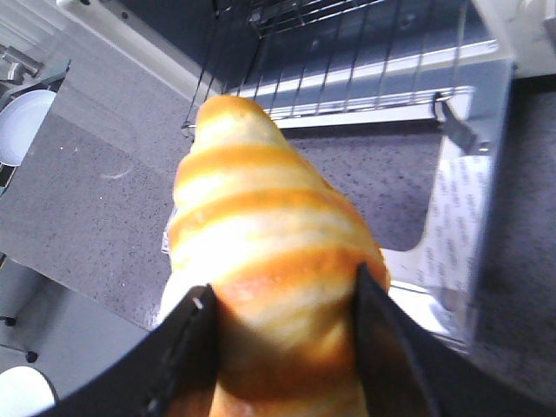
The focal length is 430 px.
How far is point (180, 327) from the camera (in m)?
0.089
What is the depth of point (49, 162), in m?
0.832
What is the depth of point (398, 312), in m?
0.093
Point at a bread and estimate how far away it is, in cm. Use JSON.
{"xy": [263, 230], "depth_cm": 10.7}
